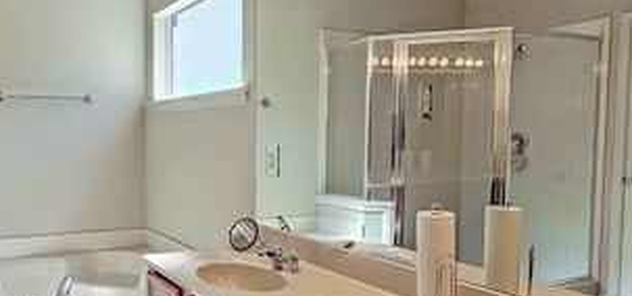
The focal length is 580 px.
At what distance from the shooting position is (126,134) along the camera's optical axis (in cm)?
362

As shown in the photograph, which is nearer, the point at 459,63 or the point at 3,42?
the point at 459,63

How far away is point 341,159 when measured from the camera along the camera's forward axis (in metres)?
2.13

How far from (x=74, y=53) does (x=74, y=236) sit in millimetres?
1175

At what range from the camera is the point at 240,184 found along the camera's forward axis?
8.52 feet

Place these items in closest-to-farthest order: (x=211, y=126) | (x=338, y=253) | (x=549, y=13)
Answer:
(x=549, y=13) → (x=338, y=253) → (x=211, y=126)

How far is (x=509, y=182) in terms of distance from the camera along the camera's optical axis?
5.14 ft

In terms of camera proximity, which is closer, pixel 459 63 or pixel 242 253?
pixel 459 63

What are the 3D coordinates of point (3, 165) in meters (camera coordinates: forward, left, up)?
(3.19, 1.90, -0.10)

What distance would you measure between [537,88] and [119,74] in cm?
273

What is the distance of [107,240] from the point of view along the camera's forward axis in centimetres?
356

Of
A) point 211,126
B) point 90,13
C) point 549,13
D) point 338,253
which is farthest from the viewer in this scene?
point 90,13

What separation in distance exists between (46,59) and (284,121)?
6.07 ft

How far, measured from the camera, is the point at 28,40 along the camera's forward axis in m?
3.24

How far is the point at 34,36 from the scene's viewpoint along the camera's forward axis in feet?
10.7

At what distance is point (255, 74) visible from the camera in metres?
2.47

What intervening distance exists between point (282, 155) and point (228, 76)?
26.4 inches

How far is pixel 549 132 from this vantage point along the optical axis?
1507 millimetres

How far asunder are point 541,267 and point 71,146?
2.83 metres

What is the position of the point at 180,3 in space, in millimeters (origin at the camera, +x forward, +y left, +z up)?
(3223, 779, 826)

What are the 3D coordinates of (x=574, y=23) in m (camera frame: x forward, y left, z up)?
(1.44, -0.54, 0.27)

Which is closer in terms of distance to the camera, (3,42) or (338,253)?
(338,253)

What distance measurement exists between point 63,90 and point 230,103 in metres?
1.36
